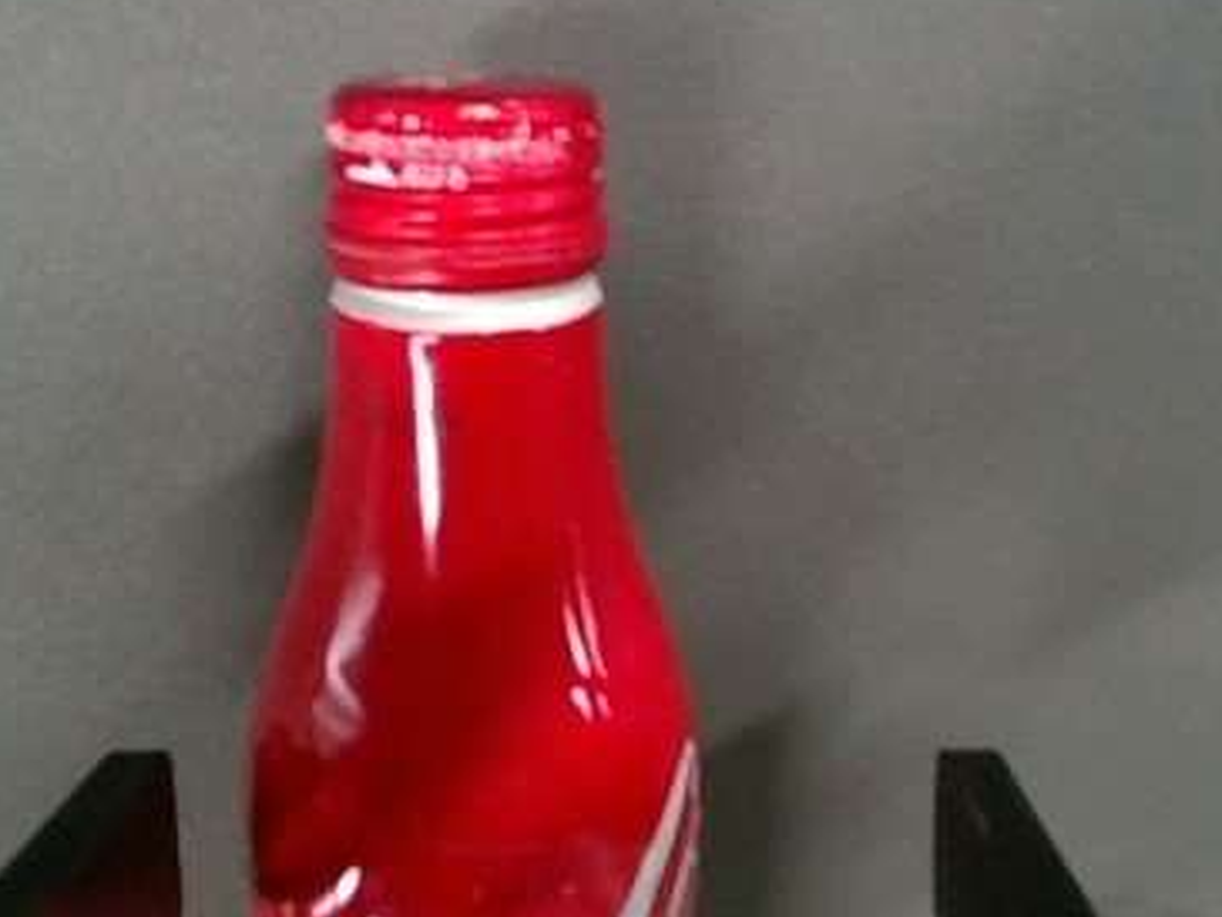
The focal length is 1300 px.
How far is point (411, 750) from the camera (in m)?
0.126
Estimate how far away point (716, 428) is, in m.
0.163
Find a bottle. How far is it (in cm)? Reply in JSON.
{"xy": [468, 730], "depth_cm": 12.6}
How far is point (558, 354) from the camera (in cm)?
12.9
